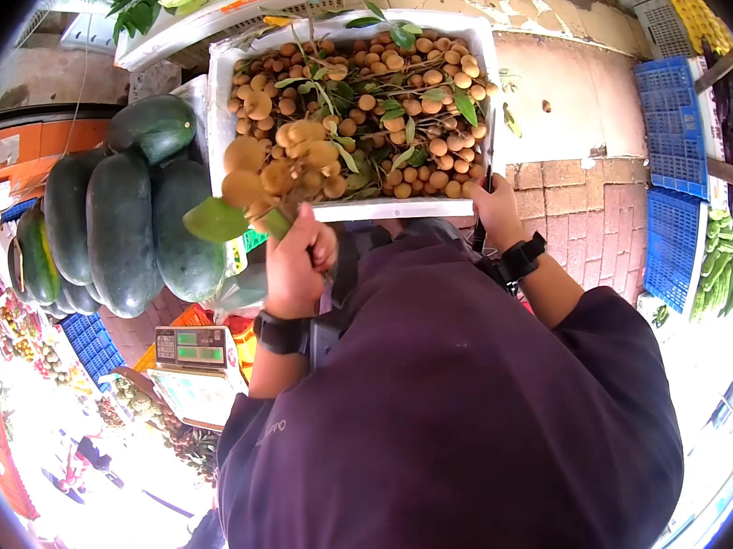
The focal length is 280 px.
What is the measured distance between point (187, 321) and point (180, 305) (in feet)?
1.601

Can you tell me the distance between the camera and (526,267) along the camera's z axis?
0.272m

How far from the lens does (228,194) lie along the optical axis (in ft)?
0.494

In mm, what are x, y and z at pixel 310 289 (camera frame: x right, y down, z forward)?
(-49, 13, 245)

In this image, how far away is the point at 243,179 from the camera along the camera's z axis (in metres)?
0.154

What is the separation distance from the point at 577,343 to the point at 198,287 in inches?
21.80

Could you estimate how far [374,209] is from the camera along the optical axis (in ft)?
1.471

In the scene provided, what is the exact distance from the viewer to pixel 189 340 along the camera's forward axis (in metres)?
0.610

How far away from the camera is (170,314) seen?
1148mm

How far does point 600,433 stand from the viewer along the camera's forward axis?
0.086 meters

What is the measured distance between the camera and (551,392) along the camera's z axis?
0.115m

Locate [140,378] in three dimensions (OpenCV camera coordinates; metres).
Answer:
(-0.975, 0.449, 0.857)

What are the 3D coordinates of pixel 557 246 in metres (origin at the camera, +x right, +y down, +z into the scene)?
(0.786, -0.115, 0.963)

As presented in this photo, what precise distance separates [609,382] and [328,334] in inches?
8.68

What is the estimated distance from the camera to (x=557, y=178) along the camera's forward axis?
0.843 meters
